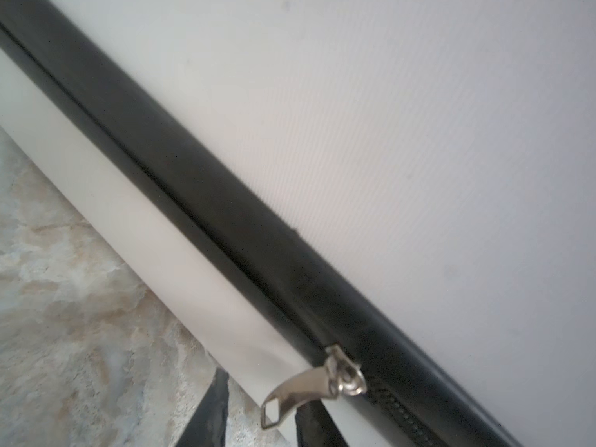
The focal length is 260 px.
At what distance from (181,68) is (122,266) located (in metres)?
0.142

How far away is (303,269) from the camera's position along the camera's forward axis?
0.071 meters

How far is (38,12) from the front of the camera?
74 mm

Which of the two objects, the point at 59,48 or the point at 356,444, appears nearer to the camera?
the point at 59,48

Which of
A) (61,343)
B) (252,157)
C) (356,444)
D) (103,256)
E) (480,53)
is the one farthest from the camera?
(103,256)

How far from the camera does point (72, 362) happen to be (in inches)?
4.67

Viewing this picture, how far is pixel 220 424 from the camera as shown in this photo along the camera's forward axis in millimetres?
67

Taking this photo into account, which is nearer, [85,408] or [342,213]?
[342,213]

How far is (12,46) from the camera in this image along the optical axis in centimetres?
8.0

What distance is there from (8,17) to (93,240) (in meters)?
0.116

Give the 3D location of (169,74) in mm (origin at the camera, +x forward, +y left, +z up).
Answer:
(66, 33, 36)

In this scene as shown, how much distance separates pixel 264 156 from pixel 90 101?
5.9 centimetres

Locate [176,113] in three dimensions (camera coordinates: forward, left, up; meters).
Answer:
(0.071, 0.034, 0.029)

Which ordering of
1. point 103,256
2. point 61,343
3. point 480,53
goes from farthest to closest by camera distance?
point 103,256 > point 61,343 > point 480,53

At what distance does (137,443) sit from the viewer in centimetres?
11.7

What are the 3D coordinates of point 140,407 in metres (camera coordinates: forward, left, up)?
(0.125, 0.083, -0.091)

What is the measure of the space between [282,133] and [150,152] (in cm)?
4.2

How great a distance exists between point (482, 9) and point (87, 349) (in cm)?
18.6

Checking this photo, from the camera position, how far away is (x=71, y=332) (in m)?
0.125

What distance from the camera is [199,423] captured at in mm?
63

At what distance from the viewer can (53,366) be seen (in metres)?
0.114

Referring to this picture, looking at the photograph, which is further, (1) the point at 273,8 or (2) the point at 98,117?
(2) the point at 98,117

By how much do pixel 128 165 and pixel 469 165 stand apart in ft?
0.291
